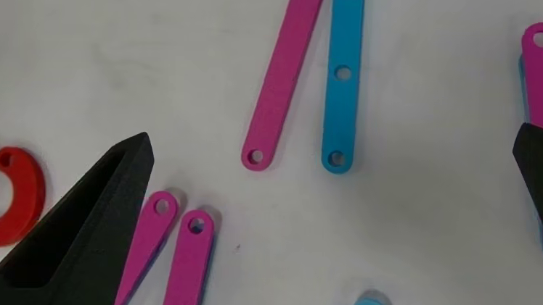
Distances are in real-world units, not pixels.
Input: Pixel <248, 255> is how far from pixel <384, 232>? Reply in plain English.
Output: Pixel <384, 232> and pixel <248, 255> are 8.0 centimeters apart.
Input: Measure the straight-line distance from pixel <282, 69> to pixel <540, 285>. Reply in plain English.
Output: The segment joining pixel <282, 69> and pixel <540, 285> has a length of 18.5 centimeters.
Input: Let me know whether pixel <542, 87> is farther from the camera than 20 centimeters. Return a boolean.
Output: True
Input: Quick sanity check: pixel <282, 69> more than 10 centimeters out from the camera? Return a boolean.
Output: True
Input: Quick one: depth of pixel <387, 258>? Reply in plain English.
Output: From the look of it, pixel <387, 258> is 25.9 centimeters from the camera.
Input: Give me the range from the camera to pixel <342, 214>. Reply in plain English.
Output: Pixel <342, 214> lies at roughly 26.9 centimeters from the camera.
